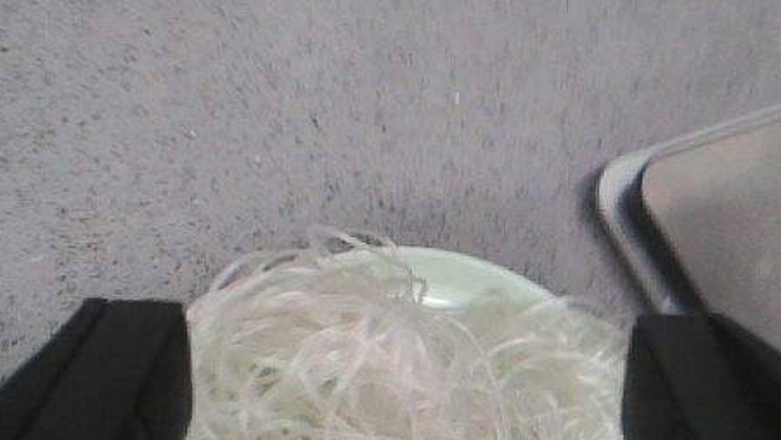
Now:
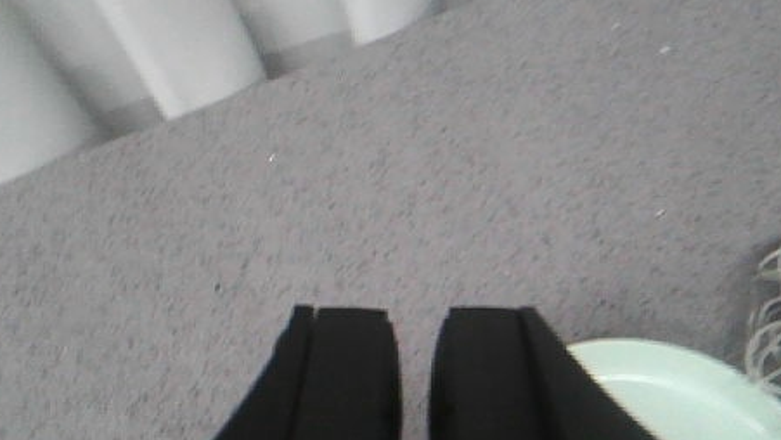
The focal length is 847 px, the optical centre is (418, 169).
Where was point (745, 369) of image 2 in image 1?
[548, 292]
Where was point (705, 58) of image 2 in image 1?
out of view
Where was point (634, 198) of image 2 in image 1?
[428, 78]
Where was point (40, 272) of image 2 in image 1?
out of view
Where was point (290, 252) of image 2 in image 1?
out of view
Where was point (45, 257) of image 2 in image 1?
out of view
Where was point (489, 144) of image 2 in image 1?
out of view
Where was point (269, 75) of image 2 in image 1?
out of view
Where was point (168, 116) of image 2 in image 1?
out of view
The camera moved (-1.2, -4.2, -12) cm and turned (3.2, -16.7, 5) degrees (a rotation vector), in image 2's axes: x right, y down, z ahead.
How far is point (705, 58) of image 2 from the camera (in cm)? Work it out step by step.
Match in image 1: out of view, so can't triangulate
Estimated depth ≈ 53.6 cm
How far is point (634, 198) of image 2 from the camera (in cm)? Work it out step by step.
Match in image 1: (428, 78)
Lens distortion: small
Corrected for the turn = (428, 78) rotated by (-3.2, 16.7, -5) degrees = (676, 111)
Parallax in y = 111 - 198 = -87 px
Pixels from centre = 111 - 169 = -58 px
Depth = (focal length * move down - pixels from centre * move ahead) / parallax = (847 * (-4.2) - (-58) * (-12)) / (-87) = (-3557.4 - 696) / (-87) = -4253.4 / (-87) = 48.9 cm
